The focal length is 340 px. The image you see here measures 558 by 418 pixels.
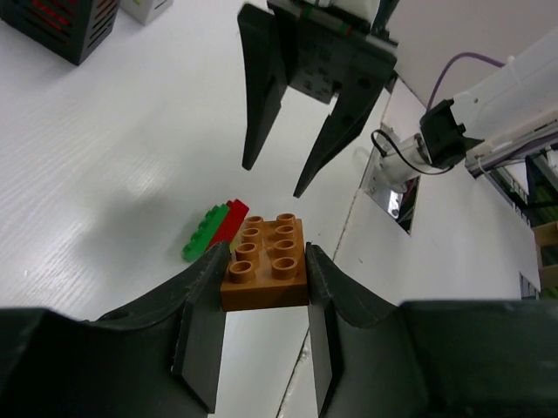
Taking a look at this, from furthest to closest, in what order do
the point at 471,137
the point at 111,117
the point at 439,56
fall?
the point at 439,56 → the point at 471,137 → the point at 111,117

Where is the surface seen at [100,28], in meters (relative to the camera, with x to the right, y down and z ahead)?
(-0.188, -0.187, 0.350)

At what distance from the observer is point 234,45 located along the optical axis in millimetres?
513

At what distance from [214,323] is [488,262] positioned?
786 mm

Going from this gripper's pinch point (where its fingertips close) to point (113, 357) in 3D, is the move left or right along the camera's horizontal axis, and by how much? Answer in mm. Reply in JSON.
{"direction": "left", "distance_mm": 18}

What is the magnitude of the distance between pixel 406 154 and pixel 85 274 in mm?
493

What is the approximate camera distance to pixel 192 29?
47.3 cm

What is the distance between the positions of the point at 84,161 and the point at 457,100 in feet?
1.58

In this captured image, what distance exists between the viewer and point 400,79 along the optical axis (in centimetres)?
81.2

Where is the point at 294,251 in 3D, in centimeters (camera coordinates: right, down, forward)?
(0.5, 1.7, 13.7)

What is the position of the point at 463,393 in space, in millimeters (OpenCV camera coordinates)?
(16, 16, 29)

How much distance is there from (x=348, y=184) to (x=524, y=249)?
25.24 inches

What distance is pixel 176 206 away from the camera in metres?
0.36

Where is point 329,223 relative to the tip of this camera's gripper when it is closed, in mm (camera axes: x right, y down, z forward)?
(74, 2, 341)

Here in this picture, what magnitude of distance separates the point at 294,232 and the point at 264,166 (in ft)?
1.03

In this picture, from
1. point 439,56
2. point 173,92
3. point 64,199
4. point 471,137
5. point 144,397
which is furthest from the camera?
point 439,56

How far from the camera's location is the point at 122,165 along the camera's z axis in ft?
1.13

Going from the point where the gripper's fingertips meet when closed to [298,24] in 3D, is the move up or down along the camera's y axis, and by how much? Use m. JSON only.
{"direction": "up", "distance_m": 0.128}

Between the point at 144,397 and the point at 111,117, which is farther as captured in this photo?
the point at 111,117

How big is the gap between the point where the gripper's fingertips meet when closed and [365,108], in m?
0.12

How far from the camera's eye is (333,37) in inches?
7.71

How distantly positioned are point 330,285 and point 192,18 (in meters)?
0.51

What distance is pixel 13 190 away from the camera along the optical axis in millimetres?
281

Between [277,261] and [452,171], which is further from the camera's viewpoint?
[452,171]

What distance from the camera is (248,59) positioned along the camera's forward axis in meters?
0.22

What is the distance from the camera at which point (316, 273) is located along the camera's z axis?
0.11 m
